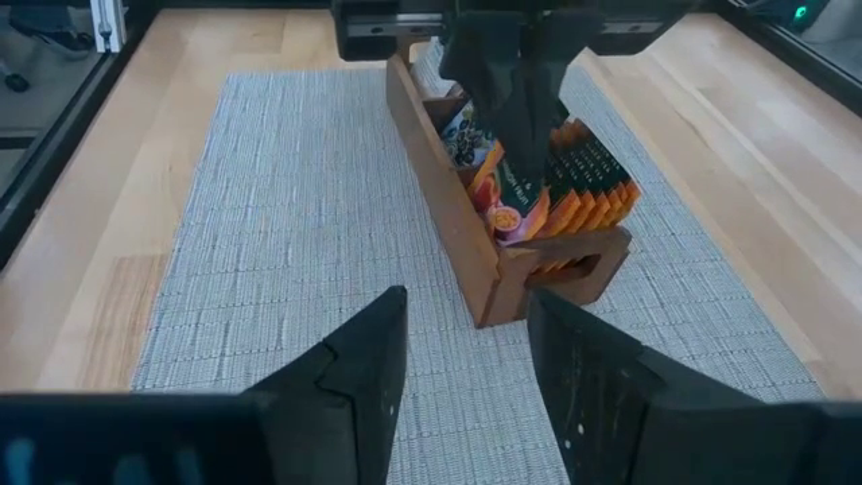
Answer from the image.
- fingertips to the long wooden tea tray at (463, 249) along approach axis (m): 0.136
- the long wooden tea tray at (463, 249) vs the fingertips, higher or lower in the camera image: higher
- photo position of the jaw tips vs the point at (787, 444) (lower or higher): higher
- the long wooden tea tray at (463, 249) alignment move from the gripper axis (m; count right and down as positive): (0.008, 0.037)
